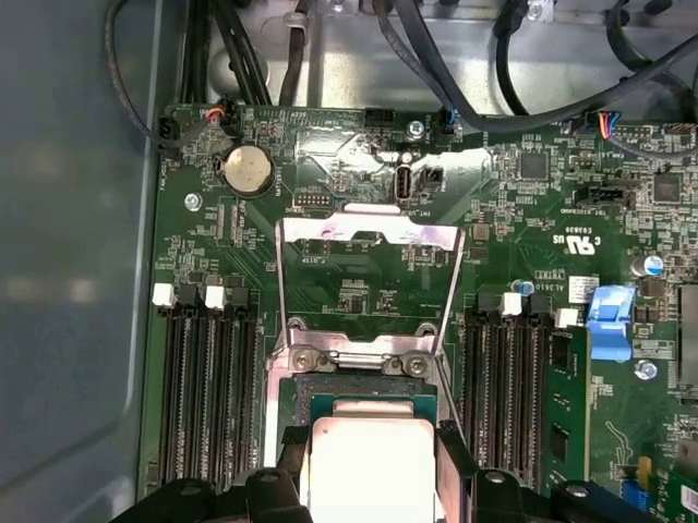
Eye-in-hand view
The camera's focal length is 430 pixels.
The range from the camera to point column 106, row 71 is 5.9 in.
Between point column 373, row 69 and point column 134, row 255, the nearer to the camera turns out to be point column 134, row 255.
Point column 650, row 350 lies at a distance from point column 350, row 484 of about 5.4 in.
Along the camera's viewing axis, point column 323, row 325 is 7.2 in out.
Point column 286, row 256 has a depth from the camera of 7.2 in.
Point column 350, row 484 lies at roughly 5.7 in from the camera.
